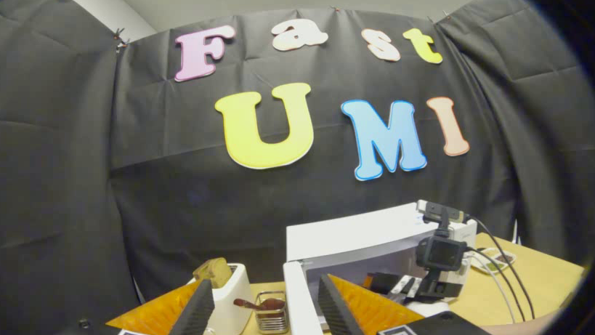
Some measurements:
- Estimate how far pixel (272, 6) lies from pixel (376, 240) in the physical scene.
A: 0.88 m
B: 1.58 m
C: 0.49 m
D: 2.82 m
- D
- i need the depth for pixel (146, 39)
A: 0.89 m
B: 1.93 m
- A
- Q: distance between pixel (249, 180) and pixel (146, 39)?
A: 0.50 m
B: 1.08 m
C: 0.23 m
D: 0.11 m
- B
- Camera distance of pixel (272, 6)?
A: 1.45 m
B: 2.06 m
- B
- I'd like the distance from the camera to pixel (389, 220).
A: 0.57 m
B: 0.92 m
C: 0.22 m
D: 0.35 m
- A
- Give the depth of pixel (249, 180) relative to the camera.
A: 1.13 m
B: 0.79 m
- B
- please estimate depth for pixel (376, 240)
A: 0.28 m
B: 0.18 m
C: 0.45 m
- C
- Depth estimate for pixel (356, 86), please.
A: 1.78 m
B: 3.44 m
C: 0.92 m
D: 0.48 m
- C
